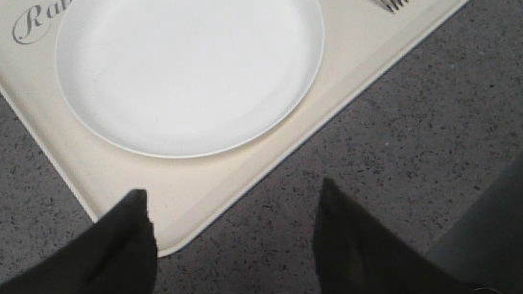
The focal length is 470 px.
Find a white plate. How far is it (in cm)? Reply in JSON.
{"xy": [190, 44], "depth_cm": 33.9}
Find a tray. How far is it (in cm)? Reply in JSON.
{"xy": [6, 20], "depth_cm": 36.8}
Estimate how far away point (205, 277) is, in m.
0.266
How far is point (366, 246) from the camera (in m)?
0.089
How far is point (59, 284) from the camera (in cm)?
7.3
